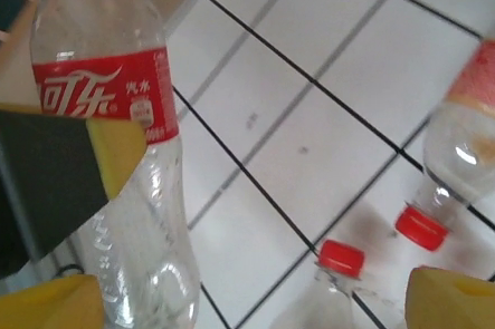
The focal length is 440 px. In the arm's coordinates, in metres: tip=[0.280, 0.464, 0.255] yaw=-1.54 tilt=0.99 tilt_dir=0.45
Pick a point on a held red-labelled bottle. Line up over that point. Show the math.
Held red-labelled bottle: at (102, 105)
Where the gripper would land: (451, 308)
Gap right in the image ≈ -0.094 m
Gap up in the image ≈ 0.084 m
Image right, in the arm's axes = (cos(yaw), sin(yaw)) = (cos(-1.54), sin(-1.54)) = (0.031, -1.000)
Image up, in the arm's axes = (-sin(yaw), cos(yaw)) = (1.000, 0.031)
Move = gap right · image right + gap up · image up = -0.094 · (0.031, -1.000) + 0.084 · (1.000, 0.031) = (0.081, 0.097) m
New position = tip + move = (0.280, 0.464) + (0.081, 0.097) = (0.361, 0.561) m
Distance to move = √(0.081² + 0.097²) = 0.126 m
Lined up to begin with (within 0.02 m)? 0.126 ≥ 0.02, so no
